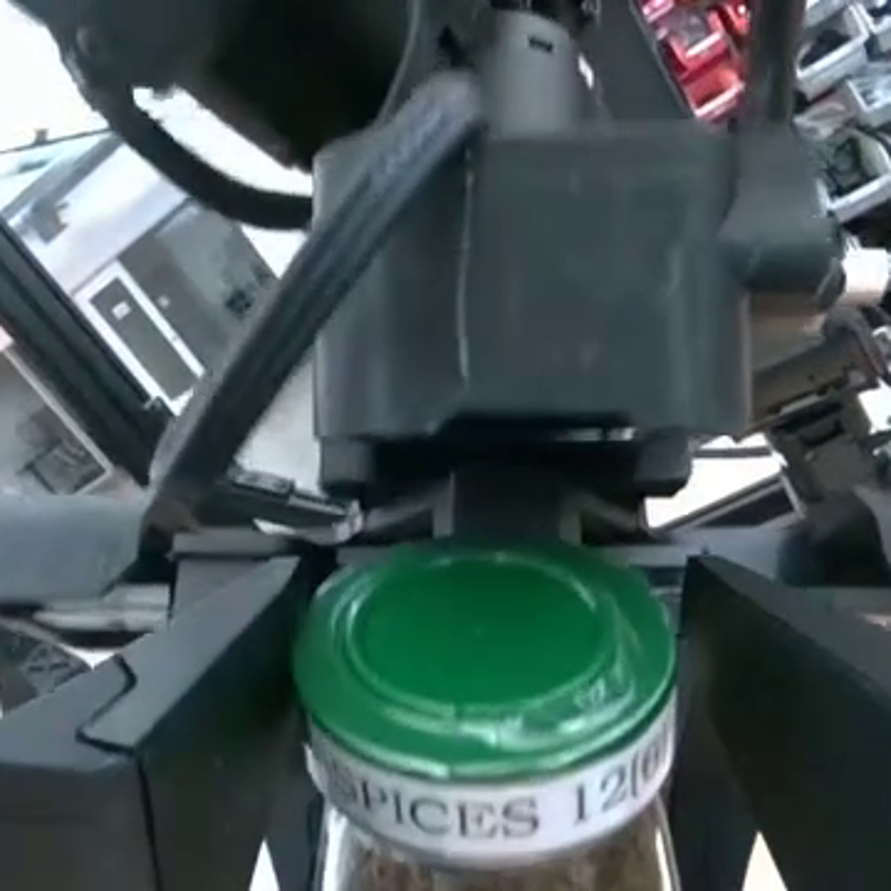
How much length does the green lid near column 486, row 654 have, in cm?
4.3

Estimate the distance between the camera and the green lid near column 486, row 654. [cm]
9.0

